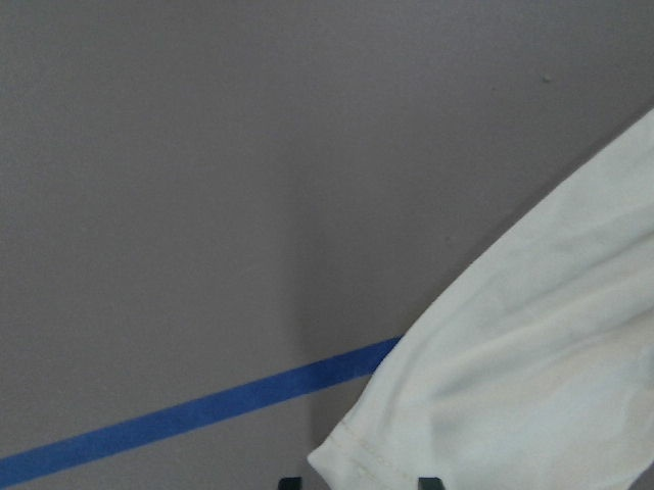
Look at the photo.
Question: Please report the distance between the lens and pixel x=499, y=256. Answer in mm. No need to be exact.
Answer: 173mm

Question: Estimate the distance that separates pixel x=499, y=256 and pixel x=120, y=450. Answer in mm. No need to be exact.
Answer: 151mm

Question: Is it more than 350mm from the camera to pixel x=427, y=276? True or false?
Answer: false

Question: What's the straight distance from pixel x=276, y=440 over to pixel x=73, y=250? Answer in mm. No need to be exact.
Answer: 97mm

